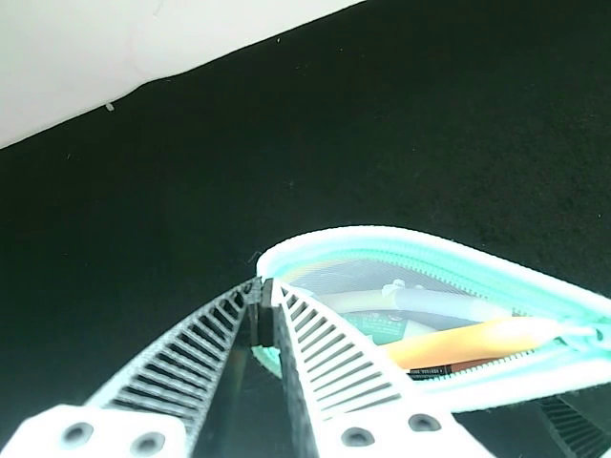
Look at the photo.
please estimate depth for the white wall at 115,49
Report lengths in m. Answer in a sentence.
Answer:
The depth of the white wall at 115,49 is 0.354 m.
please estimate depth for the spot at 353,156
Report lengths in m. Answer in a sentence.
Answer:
The depth of the spot at 353,156 is 0.314 m.
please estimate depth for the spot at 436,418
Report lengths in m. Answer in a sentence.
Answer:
The depth of the spot at 436,418 is 0.078 m.
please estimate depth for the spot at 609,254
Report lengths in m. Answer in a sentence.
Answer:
The depth of the spot at 609,254 is 0.279 m.
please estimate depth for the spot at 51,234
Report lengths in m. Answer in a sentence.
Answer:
The depth of the spot at 51,234 is 0.349 m.
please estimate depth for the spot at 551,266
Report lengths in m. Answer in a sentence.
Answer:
The depth of the spot at 551,266 is 0.284 m.
